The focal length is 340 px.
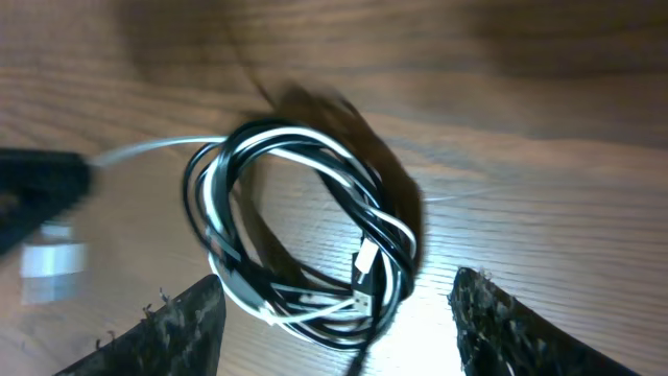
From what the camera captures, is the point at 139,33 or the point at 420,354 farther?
the point at 139,33

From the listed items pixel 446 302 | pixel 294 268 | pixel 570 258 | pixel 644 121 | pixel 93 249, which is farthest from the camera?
pixel 93 249

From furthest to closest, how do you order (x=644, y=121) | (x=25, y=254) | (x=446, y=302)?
1. (x=25, y=254)
2. (x=446, y=302)
3. (x=644, y=121)

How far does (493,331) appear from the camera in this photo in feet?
0.232

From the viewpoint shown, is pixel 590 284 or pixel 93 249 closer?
pixel 590 284

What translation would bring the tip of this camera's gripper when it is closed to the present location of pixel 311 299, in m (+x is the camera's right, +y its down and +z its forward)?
(-0.012, 0.034, 0.111)

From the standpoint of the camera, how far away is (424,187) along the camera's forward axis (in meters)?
0.175

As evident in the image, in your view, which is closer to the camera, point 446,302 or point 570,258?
point 570,258

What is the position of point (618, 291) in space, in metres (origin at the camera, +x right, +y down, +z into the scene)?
(0.128, 0.047, 0.150)

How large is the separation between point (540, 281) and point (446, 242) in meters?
0.046

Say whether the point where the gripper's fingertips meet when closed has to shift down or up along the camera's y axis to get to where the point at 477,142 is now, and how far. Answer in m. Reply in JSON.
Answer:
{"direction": "up", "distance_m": 0.056}

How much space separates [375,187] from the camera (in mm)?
172

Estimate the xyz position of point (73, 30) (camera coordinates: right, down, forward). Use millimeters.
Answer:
(-199, -120, 259)

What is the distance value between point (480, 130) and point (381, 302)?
0.338 feet

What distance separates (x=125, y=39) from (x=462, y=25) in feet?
0.739

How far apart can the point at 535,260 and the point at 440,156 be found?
6.7 centimetres

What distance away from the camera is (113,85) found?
25.3 centimetres

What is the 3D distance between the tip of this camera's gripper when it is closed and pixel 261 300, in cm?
9.9

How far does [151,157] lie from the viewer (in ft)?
0.826

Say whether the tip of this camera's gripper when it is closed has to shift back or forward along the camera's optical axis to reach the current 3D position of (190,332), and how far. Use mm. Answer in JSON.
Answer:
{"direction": "back", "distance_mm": 21}

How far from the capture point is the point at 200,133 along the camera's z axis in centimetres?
22.8

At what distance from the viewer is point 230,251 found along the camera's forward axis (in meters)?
0.178

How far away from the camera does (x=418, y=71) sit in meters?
0.165

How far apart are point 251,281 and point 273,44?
134mm

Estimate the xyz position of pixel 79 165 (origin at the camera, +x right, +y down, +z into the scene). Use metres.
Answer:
(-0.099, -0.008, 0.132)

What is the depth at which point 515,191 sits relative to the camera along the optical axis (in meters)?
0.159

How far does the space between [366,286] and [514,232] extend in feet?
0.255
